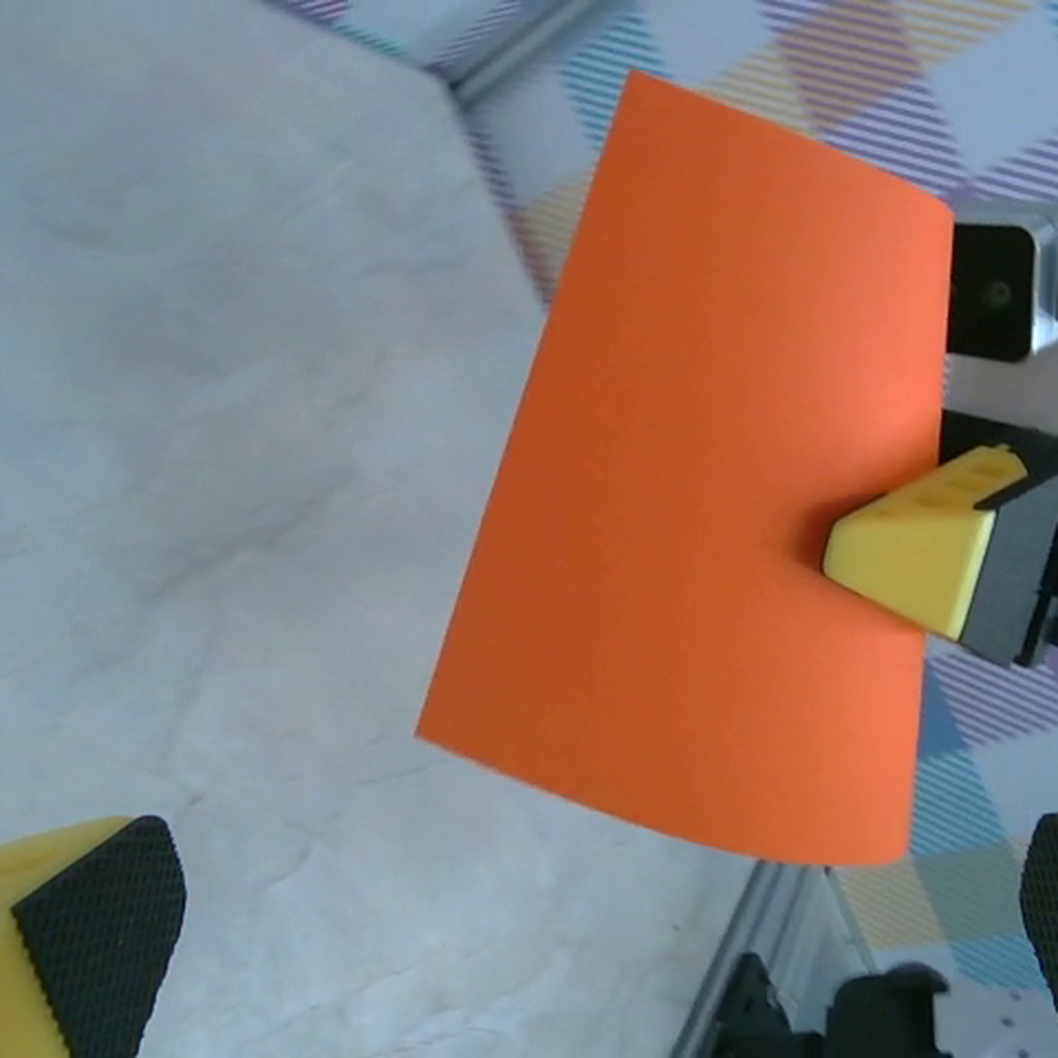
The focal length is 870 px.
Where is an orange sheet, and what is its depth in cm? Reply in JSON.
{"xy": [655, 660], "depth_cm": 21.3}
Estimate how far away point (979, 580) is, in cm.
21.3
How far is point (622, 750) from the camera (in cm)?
21.9
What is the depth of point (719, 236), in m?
0.191
